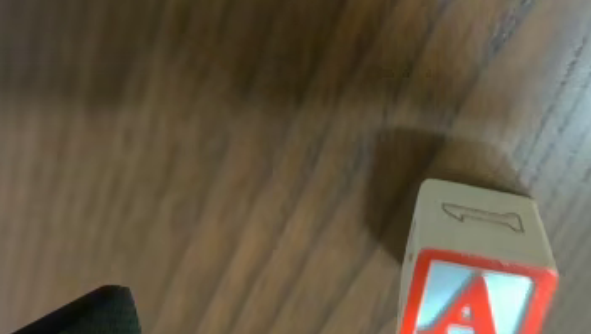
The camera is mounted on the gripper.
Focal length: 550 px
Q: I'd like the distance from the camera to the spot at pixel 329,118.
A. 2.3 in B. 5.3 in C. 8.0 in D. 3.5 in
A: B.
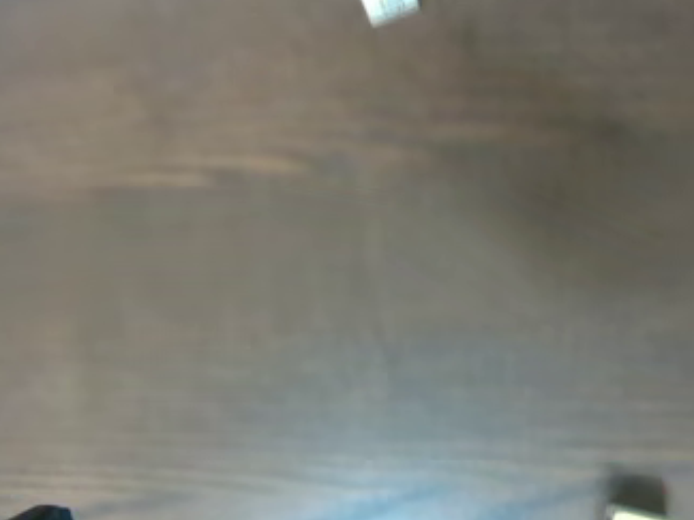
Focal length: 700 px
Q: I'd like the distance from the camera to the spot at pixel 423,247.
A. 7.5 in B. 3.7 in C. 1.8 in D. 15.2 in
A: D.
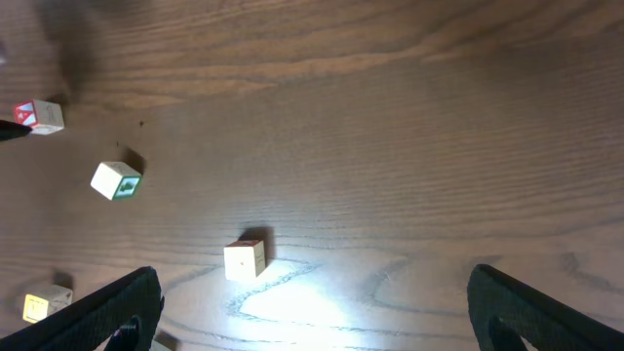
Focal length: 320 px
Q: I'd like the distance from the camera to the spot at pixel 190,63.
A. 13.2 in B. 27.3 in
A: A.
